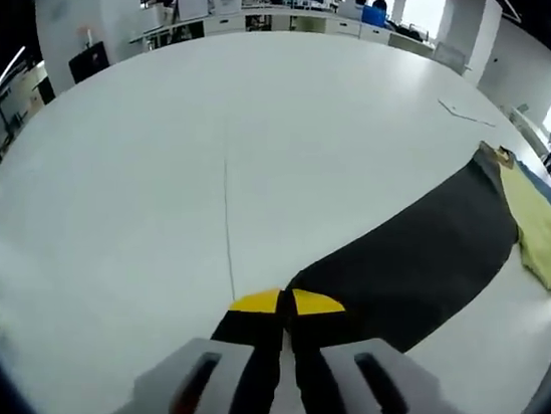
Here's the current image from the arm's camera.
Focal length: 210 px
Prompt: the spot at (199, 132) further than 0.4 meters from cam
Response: no

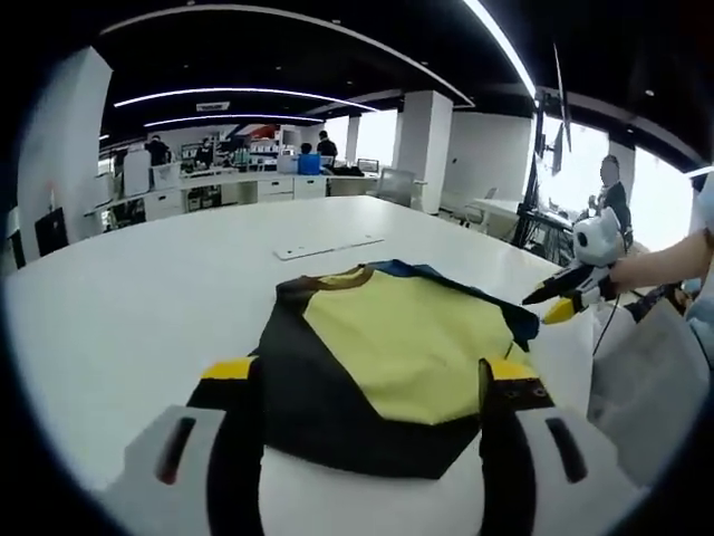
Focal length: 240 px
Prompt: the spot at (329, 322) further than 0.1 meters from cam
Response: yes

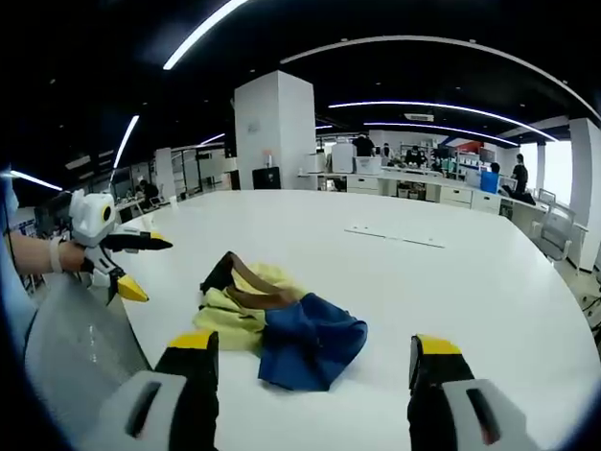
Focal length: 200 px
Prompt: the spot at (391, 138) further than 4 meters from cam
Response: yes

